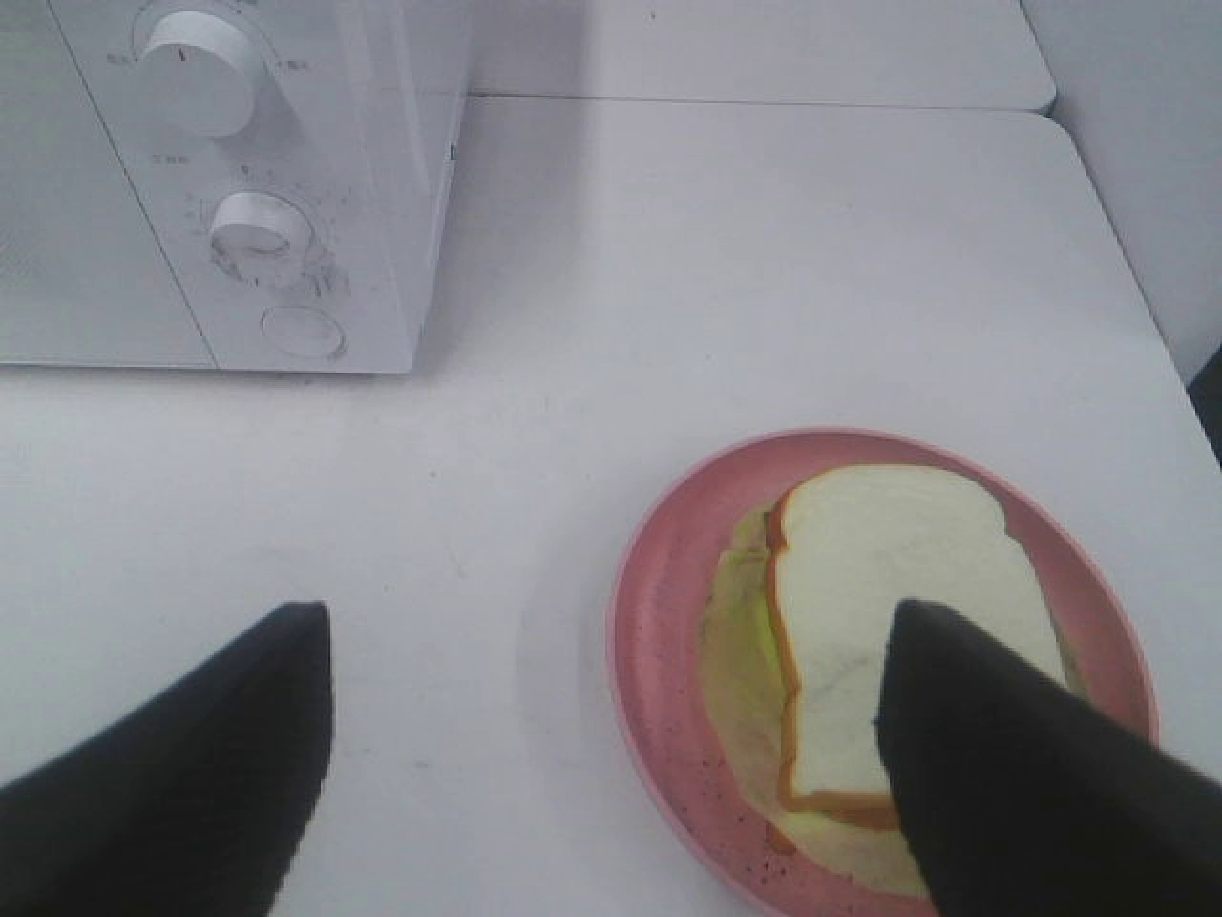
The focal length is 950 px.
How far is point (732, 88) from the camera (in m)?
0.63
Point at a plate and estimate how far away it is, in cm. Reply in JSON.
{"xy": [680, 539], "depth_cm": 41.2}
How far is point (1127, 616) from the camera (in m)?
0.38
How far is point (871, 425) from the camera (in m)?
0.47
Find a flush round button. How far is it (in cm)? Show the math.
Location: (298, 329)
Endpoints: (264, 332), (342, 332)
Apparent span = 342 − 264 = 78 px
Physical span ≈ 3.5 cm
Distance = focal length × physical span ÷ apparent span = 950 × 3.5 ÷ 78 = 42.6 cm
